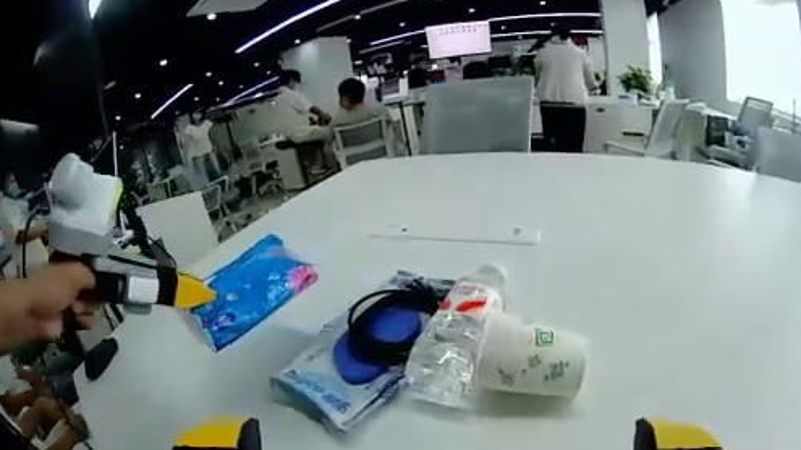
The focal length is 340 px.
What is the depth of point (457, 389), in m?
0.286
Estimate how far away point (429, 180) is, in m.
0.870
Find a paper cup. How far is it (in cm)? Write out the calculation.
Location: (528, 358)
Endpoints: (525, 393), (540, 326)
Apparent size = √((540 - 525)² + (393 - 326)²) = 69 px
Real size ≈ 5.4 cm
Depth = focal length · real size / apparent size = 340 · 5.4 / 69 = 26.6 cm
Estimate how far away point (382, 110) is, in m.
2.850
